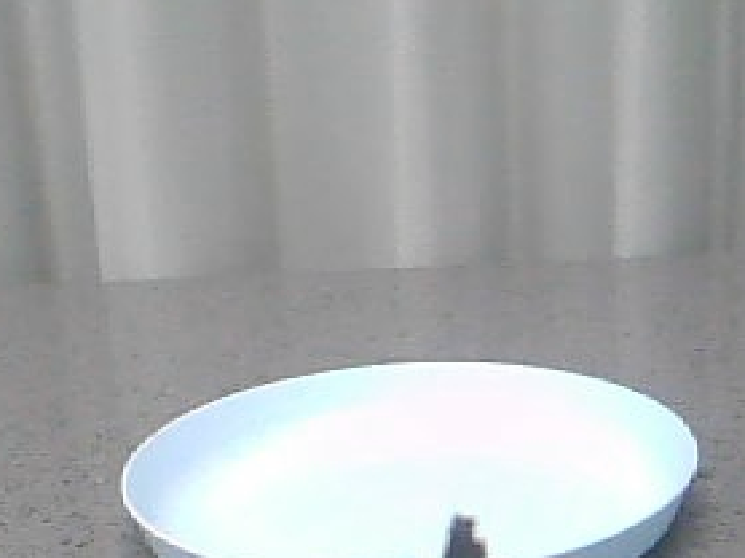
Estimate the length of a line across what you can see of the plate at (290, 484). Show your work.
True span ≈ 17.6 cm
Edges: (128, 509), (694, 463)
Span in the image = √((694 - 128)² + (509 - 463)²) = 568 px
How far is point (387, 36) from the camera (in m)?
0.726
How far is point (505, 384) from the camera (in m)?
0.506
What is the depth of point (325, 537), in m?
0.413
